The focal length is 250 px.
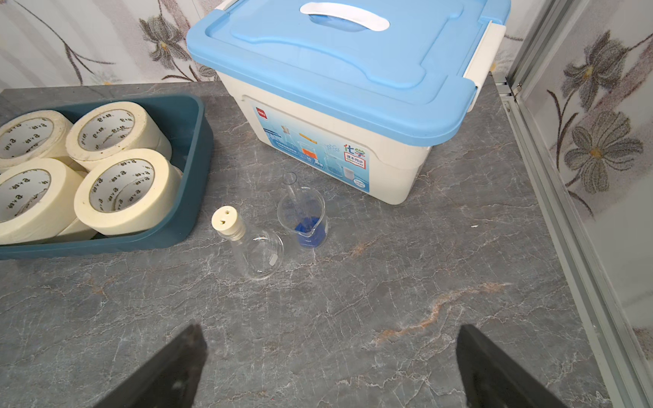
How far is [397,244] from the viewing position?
35.0cm

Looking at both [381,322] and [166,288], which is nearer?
[381,322]

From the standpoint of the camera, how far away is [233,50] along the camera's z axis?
28.3 centimetres

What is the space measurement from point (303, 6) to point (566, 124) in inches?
17.41

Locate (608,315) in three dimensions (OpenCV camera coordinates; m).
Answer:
(0.332, 0.122, 0.302)

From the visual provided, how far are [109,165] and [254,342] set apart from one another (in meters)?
0.299

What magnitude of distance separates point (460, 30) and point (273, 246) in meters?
0.327

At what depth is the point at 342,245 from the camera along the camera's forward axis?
357 mm

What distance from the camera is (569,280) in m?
0.312

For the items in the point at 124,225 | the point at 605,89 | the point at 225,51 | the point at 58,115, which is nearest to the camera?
the point at 225,51

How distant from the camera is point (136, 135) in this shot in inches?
14.96

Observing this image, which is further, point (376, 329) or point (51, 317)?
point (51, 317)

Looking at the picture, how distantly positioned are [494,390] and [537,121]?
1.827 ft

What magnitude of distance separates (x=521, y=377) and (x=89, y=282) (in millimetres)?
495

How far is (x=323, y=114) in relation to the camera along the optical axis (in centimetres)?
27.3

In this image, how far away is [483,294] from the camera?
0.311 metres

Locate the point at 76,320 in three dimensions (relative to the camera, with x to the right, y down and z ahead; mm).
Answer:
(-331, 143, 347)

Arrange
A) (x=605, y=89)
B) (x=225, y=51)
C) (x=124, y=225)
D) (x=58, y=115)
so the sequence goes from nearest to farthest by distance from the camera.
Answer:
(x=225, y=51) < (x=124, y=225) < (x=605, y=89) < (x=58, y=115)

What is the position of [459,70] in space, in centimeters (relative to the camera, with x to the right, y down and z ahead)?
(12.3, -11.5, 23.2)

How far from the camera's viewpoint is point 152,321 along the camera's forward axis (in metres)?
0.336

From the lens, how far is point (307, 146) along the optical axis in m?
0.355

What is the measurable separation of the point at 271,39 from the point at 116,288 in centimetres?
37.2
